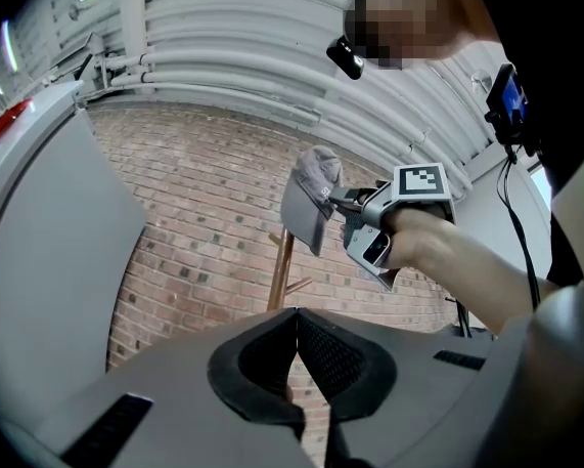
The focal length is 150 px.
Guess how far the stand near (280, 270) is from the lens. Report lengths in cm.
31.6 centimeters
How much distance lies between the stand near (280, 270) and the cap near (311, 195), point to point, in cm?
16.5 centimeters
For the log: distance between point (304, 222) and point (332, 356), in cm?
20.6 centimeters
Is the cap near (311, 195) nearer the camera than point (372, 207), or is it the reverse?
Point (372, 207)
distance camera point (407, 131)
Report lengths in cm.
90.7 centimeters
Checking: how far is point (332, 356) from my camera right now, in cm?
6.8 centimeters
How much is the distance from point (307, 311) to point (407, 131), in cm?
148.3 centimeters
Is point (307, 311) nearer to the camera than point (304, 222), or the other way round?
Point (307, 311)
